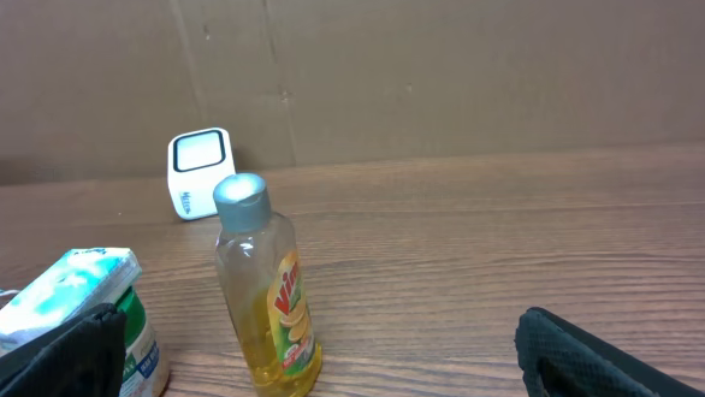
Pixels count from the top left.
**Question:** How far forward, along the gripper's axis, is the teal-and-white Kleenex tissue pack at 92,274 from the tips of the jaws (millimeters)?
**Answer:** 132 mm

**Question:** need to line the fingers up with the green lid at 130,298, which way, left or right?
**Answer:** left

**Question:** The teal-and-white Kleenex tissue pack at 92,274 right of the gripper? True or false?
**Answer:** false

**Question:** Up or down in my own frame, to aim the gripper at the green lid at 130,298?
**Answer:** down

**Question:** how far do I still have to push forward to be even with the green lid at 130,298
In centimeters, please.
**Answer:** 13.9 cm

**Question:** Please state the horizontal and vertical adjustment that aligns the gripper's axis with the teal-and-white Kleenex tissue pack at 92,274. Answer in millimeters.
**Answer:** 157 mm left / 88 mm down

